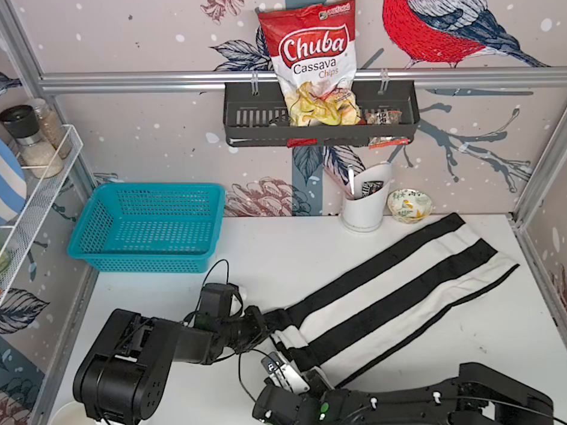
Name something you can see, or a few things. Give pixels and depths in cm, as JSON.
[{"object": "white utensil holder cup", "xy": [362, 211], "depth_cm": 115.9}, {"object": "teal plastic basket", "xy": [119, 228], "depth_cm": 123.0}, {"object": "clear glass spice shaker", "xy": [50, 124], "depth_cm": 86.5}, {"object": "black lid salt shaker", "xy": [21, 122], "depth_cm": 79.4}, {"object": "small floral ceramic bowl", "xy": [405, 204], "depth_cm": 126.0}, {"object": "red Chuba cassava chips bag", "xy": [312, 45], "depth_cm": 80.7}]
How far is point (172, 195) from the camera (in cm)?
118.7
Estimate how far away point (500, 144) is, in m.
1.111
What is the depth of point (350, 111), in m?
0.900
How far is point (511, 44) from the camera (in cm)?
92.9
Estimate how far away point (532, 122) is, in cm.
108.1
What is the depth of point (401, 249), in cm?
115.3
